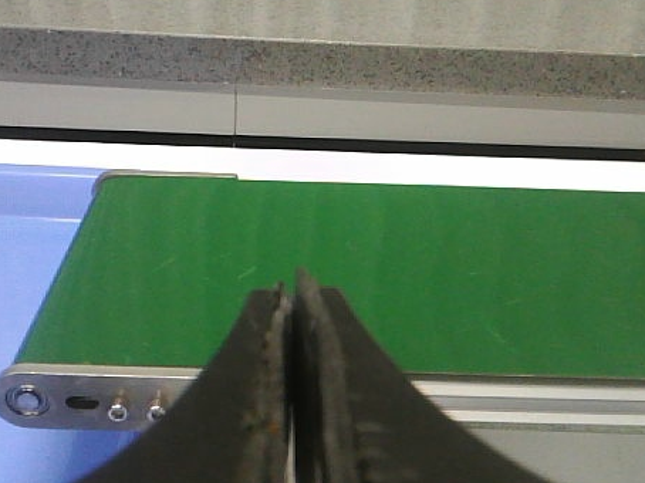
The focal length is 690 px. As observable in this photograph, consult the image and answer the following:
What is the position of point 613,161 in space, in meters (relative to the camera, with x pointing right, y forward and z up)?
(0.247, 0.606, 0.069)

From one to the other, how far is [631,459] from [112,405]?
0.689 feet

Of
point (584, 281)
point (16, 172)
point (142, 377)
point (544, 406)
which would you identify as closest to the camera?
point (142, 377)

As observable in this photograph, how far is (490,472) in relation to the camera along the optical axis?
69 mm

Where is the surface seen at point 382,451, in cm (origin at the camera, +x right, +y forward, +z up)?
(0.6, 7.2, -2.1)

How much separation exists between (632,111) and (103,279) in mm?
468

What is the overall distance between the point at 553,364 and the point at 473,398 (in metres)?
0.035

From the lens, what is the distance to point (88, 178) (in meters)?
0.458

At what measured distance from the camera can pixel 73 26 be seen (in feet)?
1.724

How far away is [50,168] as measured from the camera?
0.463 meters

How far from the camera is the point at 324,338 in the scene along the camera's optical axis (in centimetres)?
9.9

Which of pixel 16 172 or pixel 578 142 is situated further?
pixel 578 142

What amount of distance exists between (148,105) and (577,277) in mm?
374

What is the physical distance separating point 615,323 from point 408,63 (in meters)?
0.300

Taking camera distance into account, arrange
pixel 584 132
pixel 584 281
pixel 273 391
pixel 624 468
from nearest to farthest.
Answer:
pixel 273 391, pixel 624 468, pixel 584 281, pixel 584 132

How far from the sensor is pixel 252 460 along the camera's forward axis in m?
0.071

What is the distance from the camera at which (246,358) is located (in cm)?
9.4

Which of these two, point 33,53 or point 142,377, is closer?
point 142,377

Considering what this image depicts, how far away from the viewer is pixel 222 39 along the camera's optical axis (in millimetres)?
527

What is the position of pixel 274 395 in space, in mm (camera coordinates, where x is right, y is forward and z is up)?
(-6, 87, -19)

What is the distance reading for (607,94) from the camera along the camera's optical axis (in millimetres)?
570

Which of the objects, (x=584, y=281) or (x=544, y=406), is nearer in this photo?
(x=544, y=406)

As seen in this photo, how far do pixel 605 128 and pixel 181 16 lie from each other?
1.214 ft
